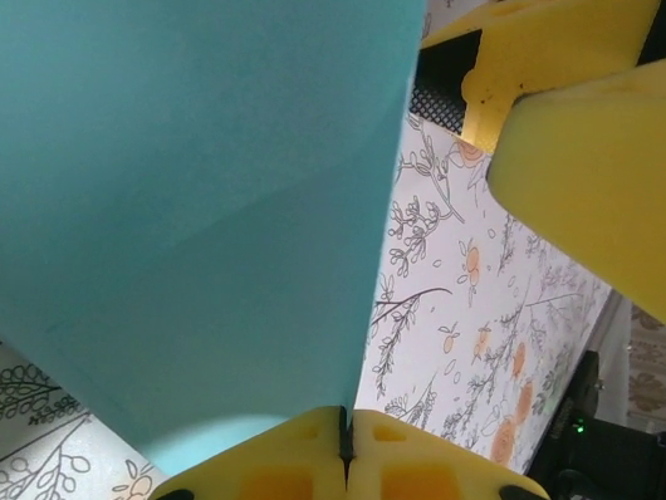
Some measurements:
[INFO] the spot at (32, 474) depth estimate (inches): 3.6
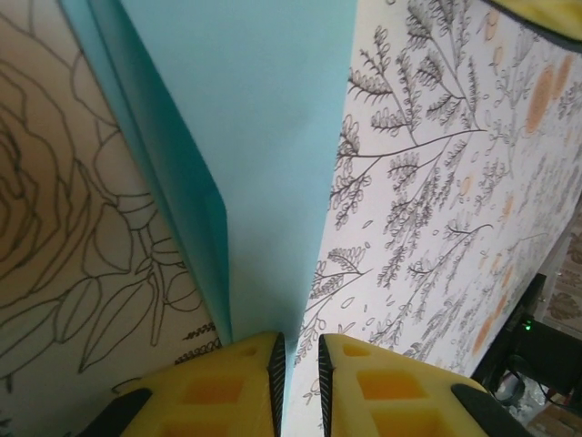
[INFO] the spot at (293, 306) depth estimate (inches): 3.7
